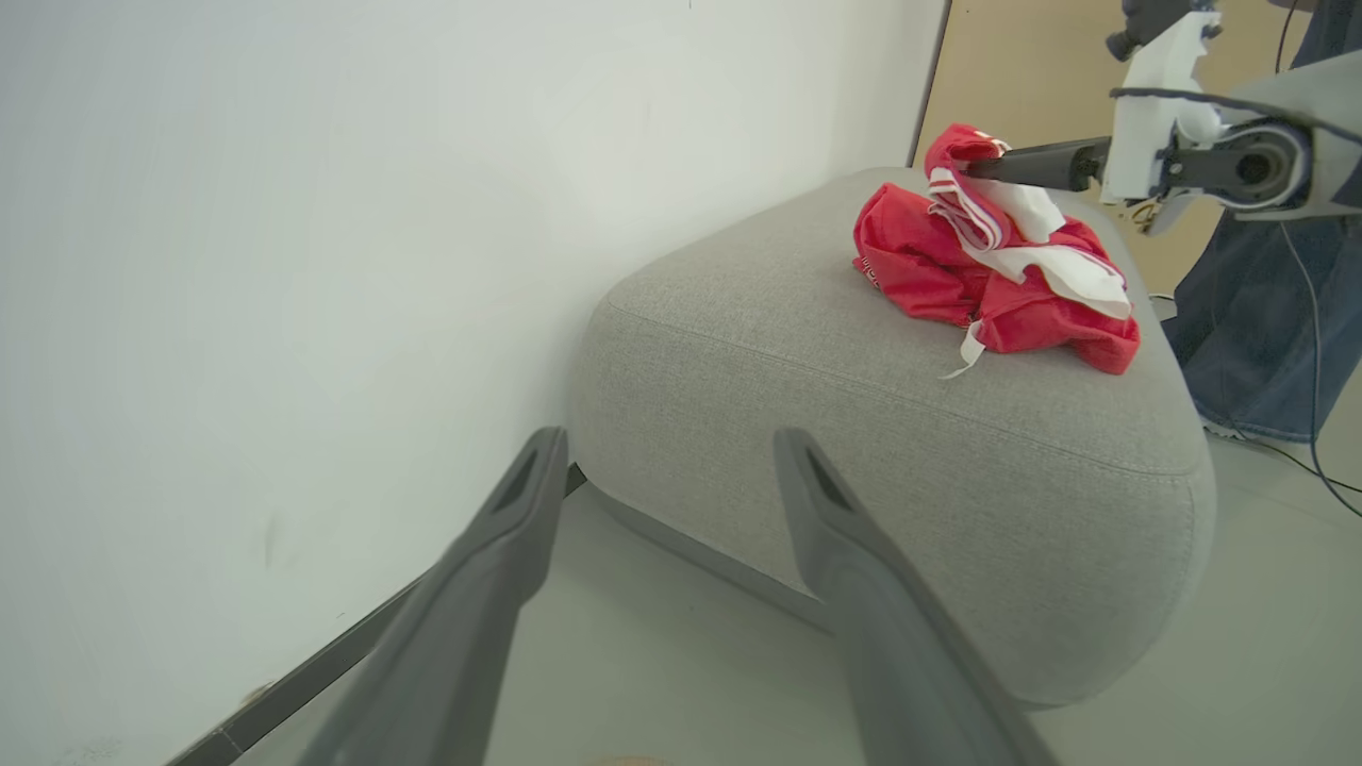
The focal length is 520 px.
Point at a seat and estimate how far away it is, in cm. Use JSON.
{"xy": [958, 426], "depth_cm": 36.8}
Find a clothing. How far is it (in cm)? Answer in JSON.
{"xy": [926, 267], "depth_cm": 41.6}
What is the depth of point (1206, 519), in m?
0.334
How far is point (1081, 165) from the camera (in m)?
0.313
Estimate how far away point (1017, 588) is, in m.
0.362
